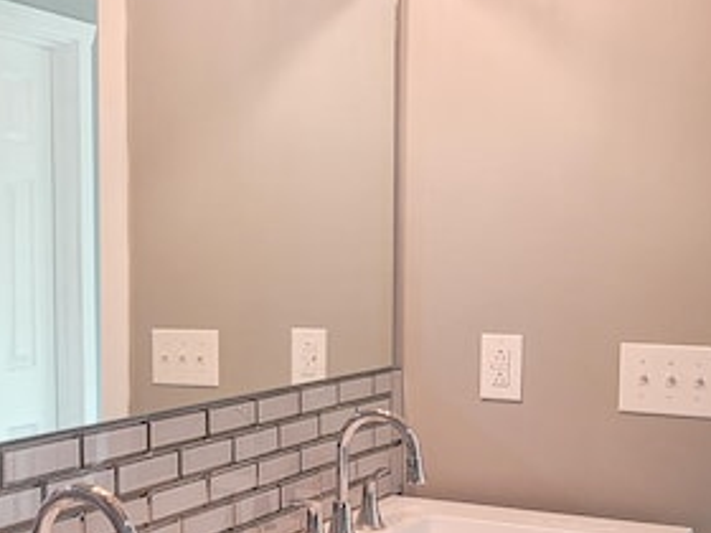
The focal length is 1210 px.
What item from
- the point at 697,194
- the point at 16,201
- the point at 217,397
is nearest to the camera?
the point at 16,201

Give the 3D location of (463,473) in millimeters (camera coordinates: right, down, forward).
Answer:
(199, 385, 2254)

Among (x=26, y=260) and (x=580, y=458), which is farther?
(x=580, y=458)

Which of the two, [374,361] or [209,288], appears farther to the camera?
[374,361]

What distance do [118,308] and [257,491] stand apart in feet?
1.28

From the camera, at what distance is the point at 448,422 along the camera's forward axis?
7.42 ft

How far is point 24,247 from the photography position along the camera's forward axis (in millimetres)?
1417

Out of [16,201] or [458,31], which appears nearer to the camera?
[16,201]

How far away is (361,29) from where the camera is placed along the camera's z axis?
7.31ft

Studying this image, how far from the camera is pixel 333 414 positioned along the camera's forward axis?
206 cm

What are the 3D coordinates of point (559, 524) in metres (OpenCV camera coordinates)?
(0.34, 0.44, 2.06)

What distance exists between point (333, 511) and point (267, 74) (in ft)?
2.37

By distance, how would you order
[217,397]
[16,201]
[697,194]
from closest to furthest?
[16,201], [217,397], [697,194]

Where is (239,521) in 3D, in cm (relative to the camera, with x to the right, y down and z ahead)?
(-17, 37, 175)

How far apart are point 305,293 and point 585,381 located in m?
0.52

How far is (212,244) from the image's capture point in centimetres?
189

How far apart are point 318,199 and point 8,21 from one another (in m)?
0.81

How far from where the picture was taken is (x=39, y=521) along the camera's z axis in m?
1.19

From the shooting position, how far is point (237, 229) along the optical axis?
1.95 m

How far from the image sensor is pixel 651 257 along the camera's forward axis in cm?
211

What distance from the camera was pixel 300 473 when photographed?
1.94 m

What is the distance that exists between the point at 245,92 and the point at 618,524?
0.96m

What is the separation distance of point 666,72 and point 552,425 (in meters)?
0.63
